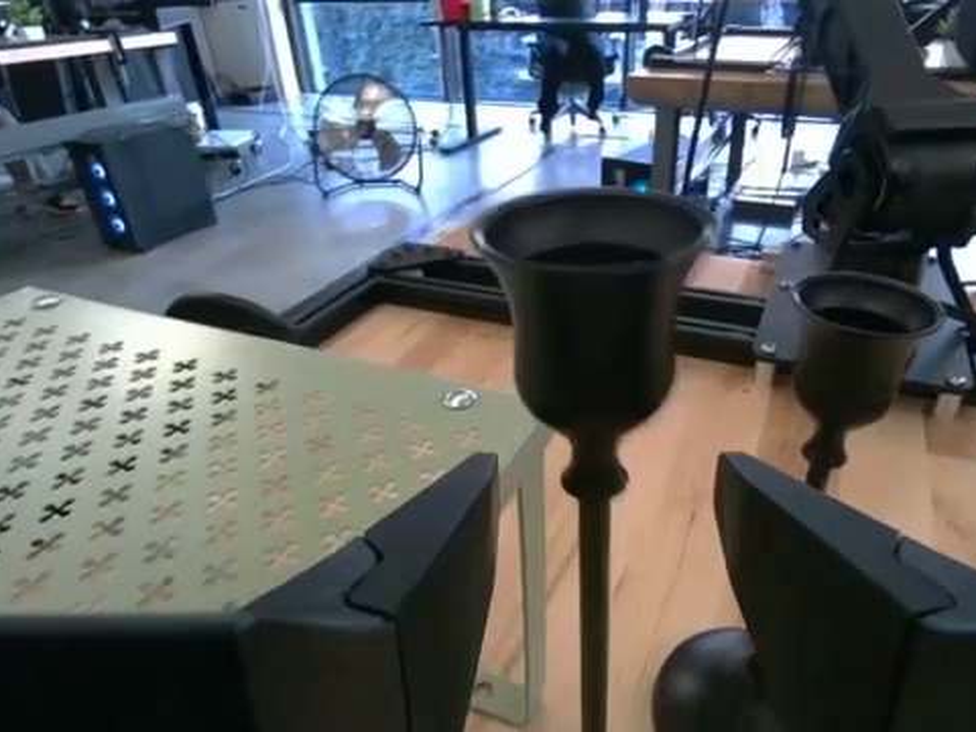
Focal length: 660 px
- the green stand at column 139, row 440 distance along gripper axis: 0.052 m
